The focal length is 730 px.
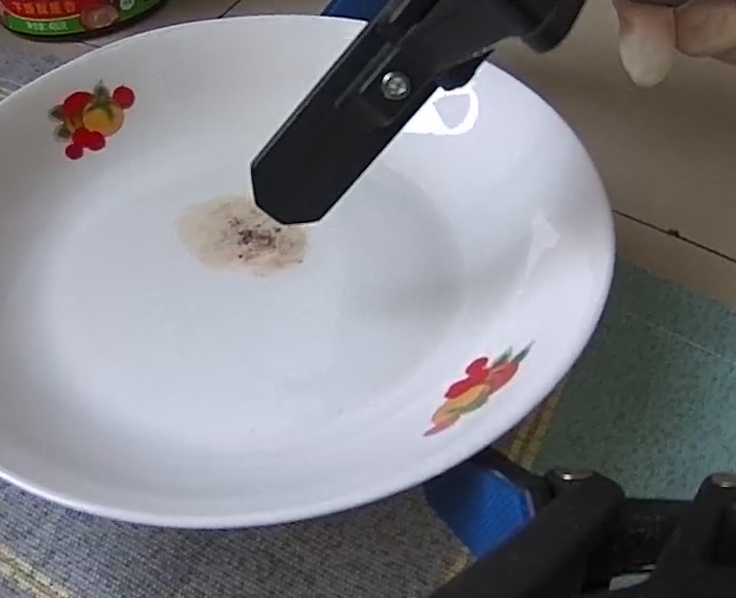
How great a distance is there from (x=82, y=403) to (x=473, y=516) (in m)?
0.085

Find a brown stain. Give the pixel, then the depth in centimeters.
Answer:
[240, 235], 19.3 centimeters

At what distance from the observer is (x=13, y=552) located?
0.159 m

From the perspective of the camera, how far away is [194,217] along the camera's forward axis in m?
0.195

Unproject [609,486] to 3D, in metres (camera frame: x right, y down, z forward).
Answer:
(0.036, 0.026, 0.098)

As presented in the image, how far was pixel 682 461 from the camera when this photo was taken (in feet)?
0.633

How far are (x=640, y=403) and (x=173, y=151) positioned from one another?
159 mm

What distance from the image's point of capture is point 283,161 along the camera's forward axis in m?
0.140

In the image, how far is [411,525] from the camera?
0.178 meters

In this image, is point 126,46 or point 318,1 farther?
point 318,1

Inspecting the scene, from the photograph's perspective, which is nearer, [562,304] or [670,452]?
[562,304]

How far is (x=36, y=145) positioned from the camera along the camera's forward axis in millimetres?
187

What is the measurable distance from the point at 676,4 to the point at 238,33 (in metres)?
0.136

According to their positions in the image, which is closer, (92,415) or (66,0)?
(92,415)

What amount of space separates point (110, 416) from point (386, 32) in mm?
96

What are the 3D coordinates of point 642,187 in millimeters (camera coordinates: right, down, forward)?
(108, -41, 265)

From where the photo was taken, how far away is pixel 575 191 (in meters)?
0.169

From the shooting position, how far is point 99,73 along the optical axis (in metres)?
0.203
